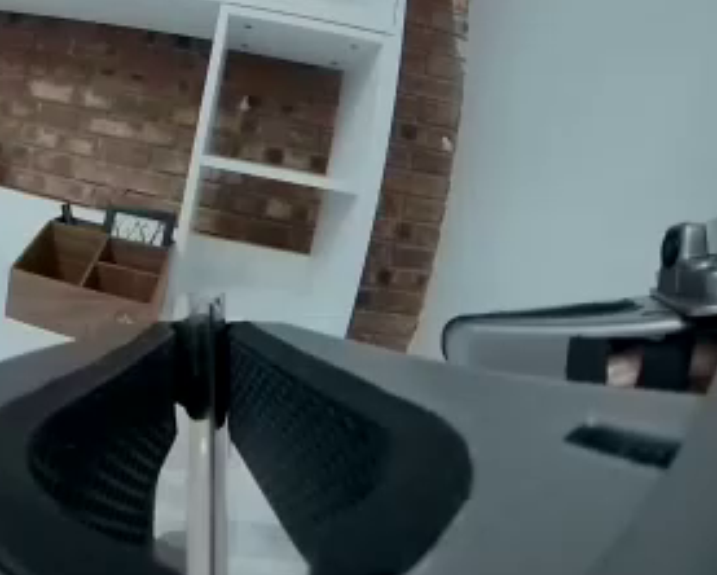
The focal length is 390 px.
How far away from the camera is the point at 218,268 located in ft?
2.743

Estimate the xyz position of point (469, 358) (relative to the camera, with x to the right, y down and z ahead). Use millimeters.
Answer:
(52, 34, 205)

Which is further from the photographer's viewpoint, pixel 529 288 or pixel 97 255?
pixel 529 288

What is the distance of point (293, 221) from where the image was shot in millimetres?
924

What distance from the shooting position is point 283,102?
82.3cm

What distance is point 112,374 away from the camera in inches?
3.22

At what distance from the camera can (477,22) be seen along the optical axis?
0.891m

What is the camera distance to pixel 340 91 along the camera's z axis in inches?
30.54

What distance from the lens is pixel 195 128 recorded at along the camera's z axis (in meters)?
0.775

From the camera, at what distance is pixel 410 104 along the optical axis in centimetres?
93.5

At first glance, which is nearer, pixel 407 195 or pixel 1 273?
pixel 1 273

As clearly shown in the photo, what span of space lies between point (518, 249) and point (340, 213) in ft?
1.187

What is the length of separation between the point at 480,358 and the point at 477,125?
865 mm

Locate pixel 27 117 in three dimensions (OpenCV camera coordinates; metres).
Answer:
(-0.763, -0.355, 0.631)

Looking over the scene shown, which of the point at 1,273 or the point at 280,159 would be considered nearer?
the point at 1,273

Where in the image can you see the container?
(86, 270)

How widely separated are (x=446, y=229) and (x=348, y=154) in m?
0.423

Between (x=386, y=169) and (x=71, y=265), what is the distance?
738mm
